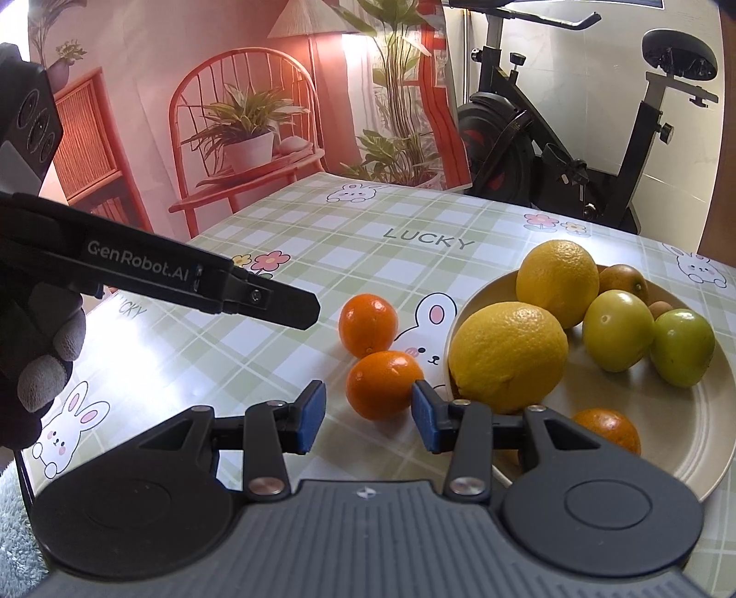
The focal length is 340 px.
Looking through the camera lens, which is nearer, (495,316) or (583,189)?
(495,316)

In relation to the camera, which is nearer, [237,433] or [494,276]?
[237,433]

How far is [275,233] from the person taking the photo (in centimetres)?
39.1

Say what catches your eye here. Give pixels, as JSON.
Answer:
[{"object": "plate", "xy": [689, 460]}, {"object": "exercise bike", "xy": [555, 178]}]

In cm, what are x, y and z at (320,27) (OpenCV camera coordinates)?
(-12.1, -73.3, 68.6)

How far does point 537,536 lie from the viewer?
0.130ft

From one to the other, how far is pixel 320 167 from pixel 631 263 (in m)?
0.853

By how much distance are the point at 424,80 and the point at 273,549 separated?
3.945ft

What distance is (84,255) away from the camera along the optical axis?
0.069m

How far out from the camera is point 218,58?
23.94 inches

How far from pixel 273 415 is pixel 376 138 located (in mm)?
1040

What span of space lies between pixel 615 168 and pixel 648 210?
0.190m

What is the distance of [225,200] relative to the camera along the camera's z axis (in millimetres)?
809

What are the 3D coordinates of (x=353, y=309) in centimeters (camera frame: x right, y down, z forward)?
(-0.7, 0.3, 20.8)

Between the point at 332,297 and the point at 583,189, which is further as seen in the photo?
the point at 583,189

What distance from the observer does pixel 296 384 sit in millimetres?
206

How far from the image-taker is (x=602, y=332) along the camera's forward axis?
0.154m

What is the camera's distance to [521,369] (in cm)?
13.3
